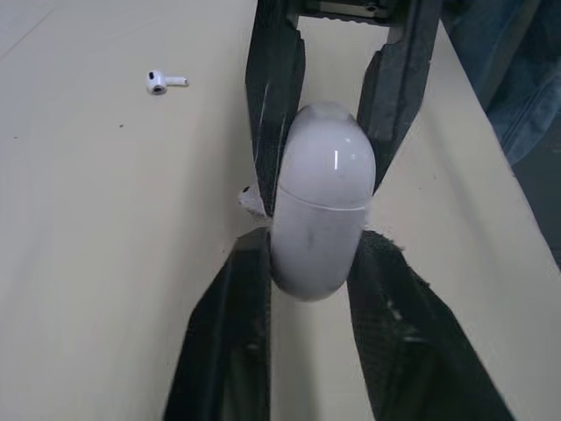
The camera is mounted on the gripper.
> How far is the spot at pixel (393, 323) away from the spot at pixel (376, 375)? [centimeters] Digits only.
1.4
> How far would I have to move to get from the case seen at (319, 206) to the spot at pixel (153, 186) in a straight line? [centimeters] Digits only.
16.0
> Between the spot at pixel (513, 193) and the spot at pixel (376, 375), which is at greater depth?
spot at pixel (513, 193)
